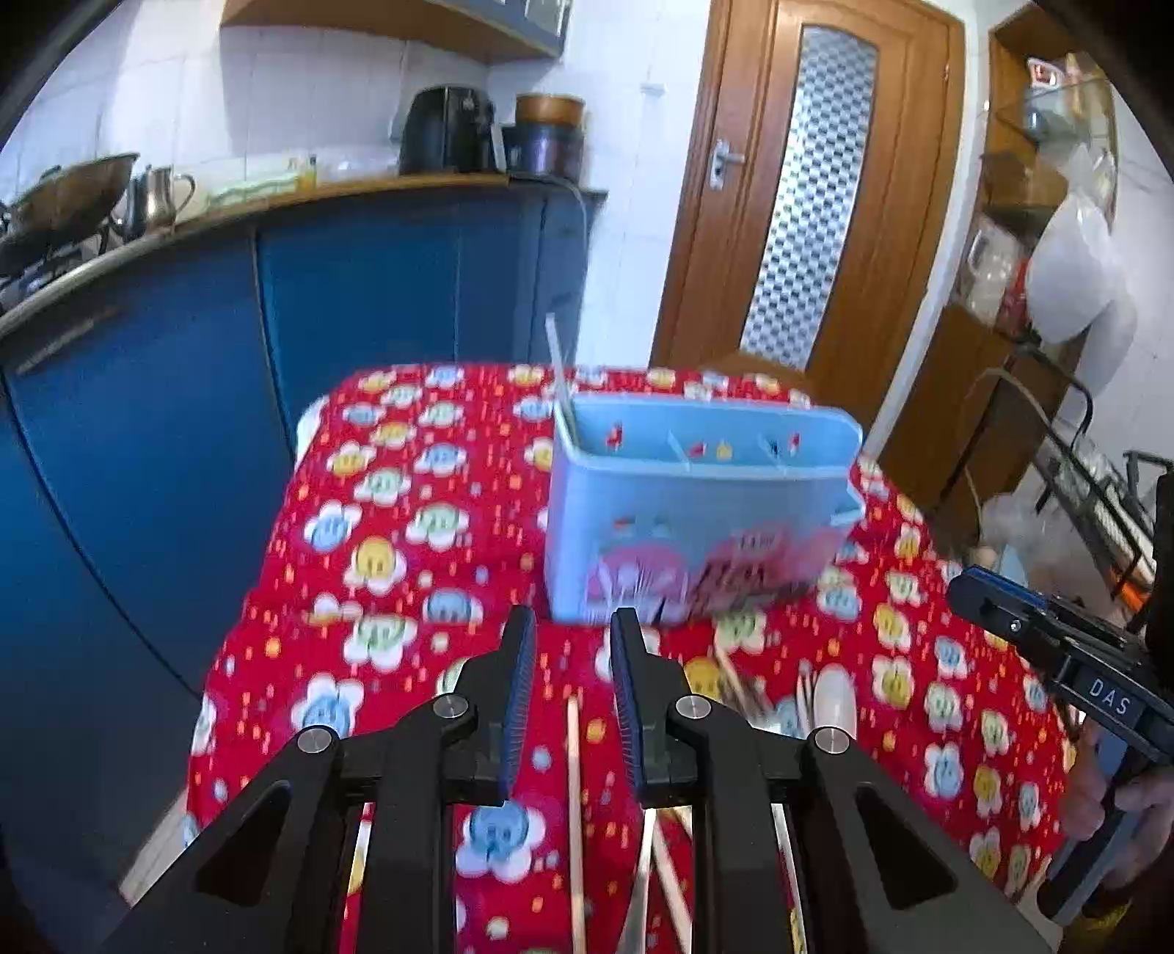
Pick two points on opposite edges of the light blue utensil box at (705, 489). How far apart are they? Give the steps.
Physical size ≈ 12.1 cm
Opposite edges: (701, 614), (709, 402)
Size in pixels = √((709 − 701)² + (614 − 402)²) = 212 px
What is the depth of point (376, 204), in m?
0.562
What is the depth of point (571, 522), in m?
0.206
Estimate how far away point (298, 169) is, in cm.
69.9
